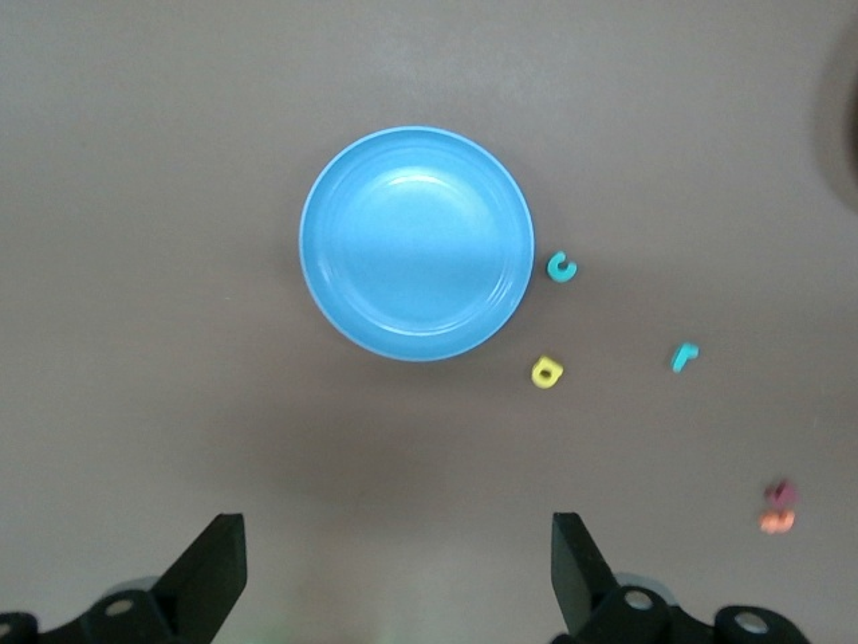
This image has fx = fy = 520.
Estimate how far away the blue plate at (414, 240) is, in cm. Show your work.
Physical size ≈ 19.9 cm
Edge pixels: (416, 126), (416, 361)
Apparent size = 361 − 126 = 235 px
Depth = focal length × physical size / apparent size = 520 × 19.9 / 235 = 44.0 cm
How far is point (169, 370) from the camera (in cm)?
51.3
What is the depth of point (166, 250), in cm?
47.4
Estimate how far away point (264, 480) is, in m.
0.548
